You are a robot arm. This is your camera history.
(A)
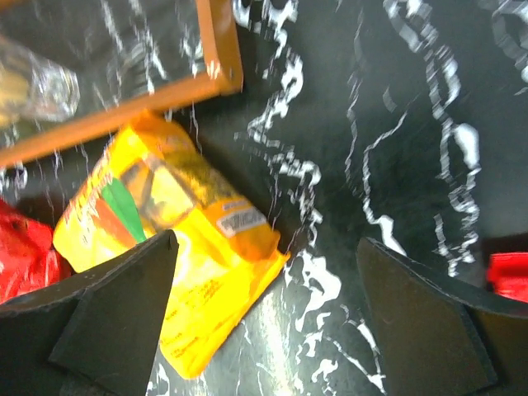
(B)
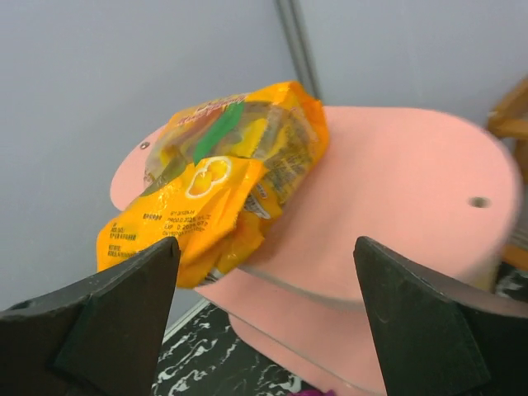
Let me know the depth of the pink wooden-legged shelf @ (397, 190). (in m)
0.213
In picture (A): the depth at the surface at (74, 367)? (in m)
0.073
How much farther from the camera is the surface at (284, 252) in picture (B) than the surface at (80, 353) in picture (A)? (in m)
0.136
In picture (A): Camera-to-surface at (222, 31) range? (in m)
0.229
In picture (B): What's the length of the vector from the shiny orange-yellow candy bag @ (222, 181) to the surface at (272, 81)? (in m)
0.486
